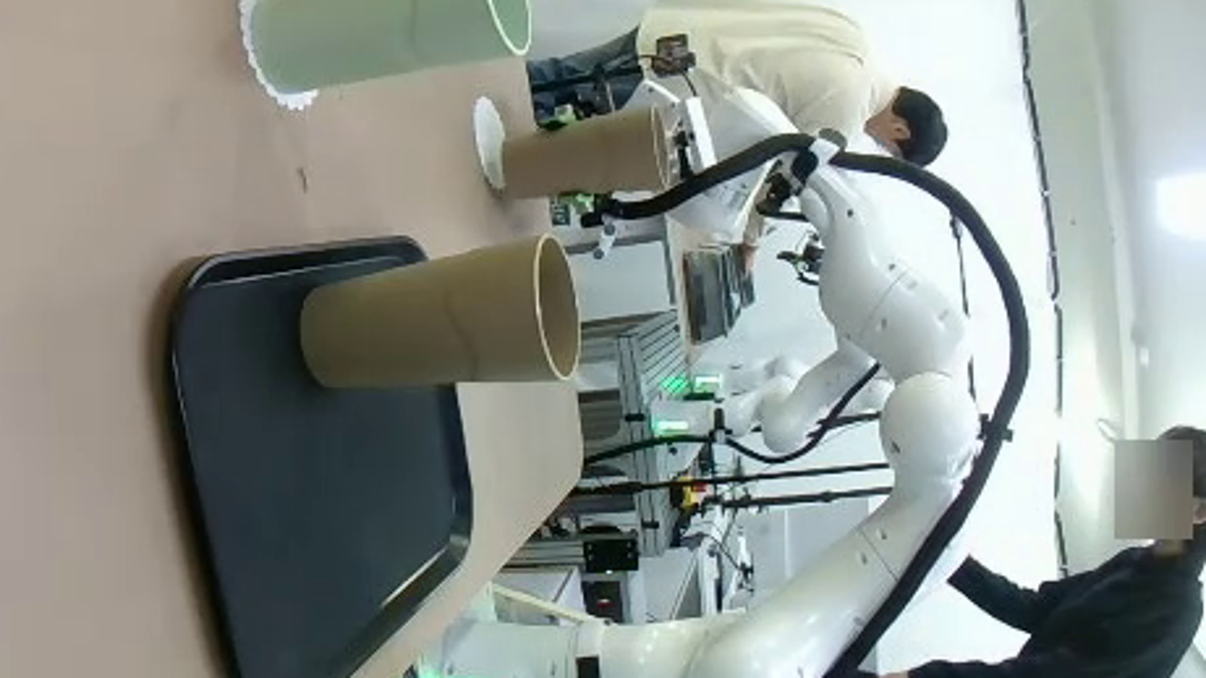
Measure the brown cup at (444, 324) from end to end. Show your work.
Physical size ≈ 16.9 cm
Opposite edges: (305, 348), (576, 303)
Size in pixels = √((576 - 305)² + (348 - 303)²) = 275 px
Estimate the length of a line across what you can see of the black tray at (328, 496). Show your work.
Physical size ≈ 26.4 cm
Opposite edges: (281, 251), (365, 658)
Size in pixels = √((365 - 281)² + (658 - 251)²) = 416 px
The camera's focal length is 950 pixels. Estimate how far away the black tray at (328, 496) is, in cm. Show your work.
Distance from the camera = focal length × physical size / size in pixels = 950 × 26.4 / 416 = 60.3 cm
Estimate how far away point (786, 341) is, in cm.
335.5
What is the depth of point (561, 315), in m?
0.58
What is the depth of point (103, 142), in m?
0.42
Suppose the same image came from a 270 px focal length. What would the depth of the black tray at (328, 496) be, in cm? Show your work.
Distance from the camera = focal length × physical size / size in pixels = 270 × 26.4 / 416 = 17.1 cm
